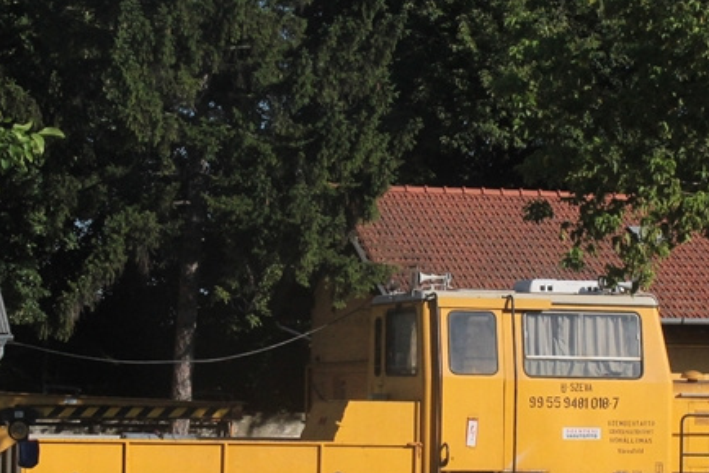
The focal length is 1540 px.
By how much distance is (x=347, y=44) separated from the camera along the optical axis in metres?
24.4

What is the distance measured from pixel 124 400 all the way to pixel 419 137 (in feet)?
50.0

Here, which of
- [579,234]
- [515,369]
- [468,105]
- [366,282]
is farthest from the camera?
[468,105]

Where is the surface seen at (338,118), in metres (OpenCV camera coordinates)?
(-0.23, -1.76, 23.20)

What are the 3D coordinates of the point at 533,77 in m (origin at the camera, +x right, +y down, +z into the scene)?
(1.36, -1.20, 11.74)

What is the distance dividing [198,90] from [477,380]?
34.5 feet

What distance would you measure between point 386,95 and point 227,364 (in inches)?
198

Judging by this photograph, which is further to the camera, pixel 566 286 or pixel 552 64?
pixel 566 286

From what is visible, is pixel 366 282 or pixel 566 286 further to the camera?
pixel 366 282

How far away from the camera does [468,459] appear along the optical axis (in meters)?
14.3

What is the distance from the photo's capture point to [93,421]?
1474 centimetres

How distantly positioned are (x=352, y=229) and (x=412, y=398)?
30.8ft

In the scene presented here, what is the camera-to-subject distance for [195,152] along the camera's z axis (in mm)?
24094

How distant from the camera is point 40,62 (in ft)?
82.6

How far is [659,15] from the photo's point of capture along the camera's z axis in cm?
1113

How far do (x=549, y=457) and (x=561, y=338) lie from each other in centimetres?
116

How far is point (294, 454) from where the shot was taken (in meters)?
13.7

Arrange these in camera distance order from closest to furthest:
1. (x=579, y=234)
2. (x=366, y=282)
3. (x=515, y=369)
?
(x=579, y=234) → (x=515, y=369) → (x=366, y=282)

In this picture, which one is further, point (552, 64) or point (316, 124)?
point (316, 124)

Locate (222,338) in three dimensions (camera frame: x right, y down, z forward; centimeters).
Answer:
(-214, 167, 2514)

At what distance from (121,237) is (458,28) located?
8.13m

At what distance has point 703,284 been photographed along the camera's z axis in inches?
959

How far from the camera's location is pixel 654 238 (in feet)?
35.1
